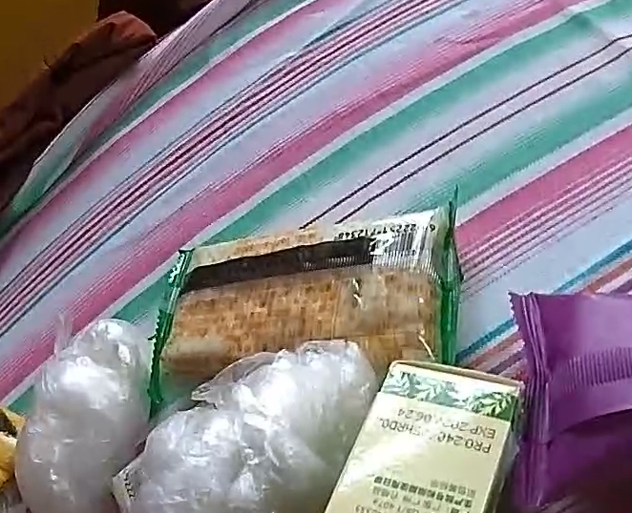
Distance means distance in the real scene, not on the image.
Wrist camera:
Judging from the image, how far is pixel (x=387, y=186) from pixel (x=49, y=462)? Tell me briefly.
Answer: Close to 14.8 cm.
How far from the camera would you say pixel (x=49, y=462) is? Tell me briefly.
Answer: It's roughly 17.1 cm from the lens.
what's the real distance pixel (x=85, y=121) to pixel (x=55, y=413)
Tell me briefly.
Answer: Close to 20.9 cm.
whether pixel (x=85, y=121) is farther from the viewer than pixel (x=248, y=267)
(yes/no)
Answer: Yes.
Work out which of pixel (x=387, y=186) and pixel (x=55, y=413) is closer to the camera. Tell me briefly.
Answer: Should be pixel (x=55, y=413).
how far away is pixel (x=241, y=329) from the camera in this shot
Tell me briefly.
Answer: Depth: 17.5 cm.
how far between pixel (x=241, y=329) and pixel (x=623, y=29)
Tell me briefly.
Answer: Roughly 18.2 cm in a straight line.
